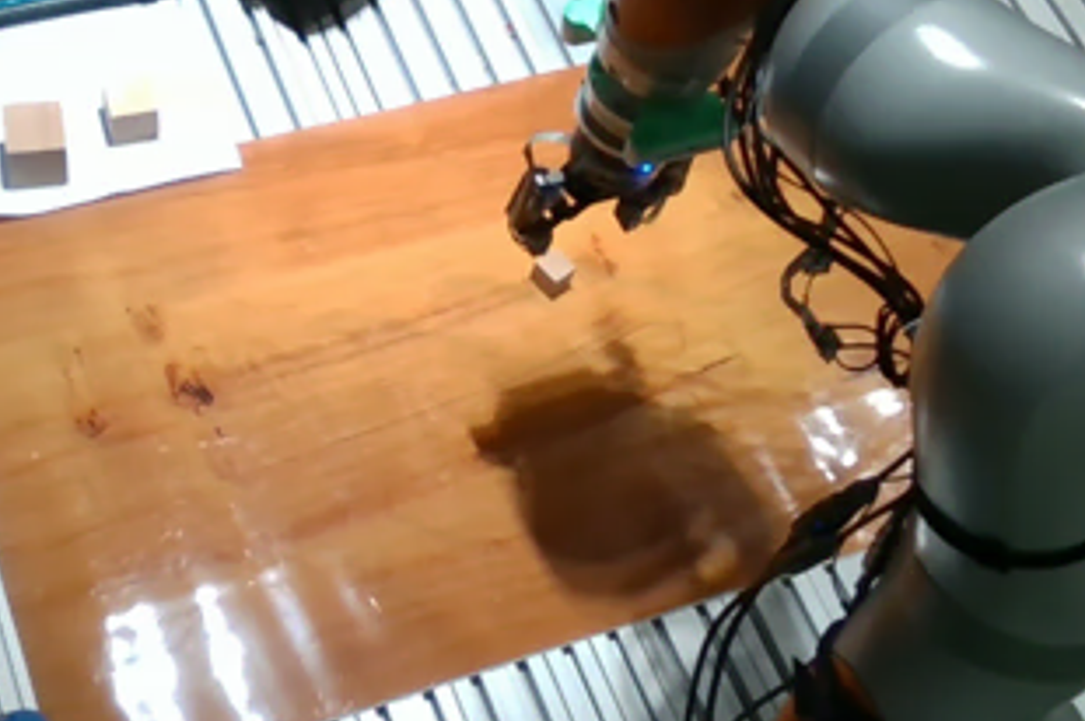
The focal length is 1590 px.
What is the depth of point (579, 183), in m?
1.240
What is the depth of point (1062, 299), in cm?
69.9
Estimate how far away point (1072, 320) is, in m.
0.696
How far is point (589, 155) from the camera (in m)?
1.206
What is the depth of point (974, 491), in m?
0.772
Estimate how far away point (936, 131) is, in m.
0.821
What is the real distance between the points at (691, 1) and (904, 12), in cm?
18.4
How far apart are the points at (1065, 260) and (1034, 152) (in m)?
0.125
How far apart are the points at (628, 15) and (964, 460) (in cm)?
42.2
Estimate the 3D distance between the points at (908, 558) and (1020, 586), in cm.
8.4
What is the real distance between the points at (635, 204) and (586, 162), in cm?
13.1
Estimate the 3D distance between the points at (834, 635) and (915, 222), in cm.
25.9
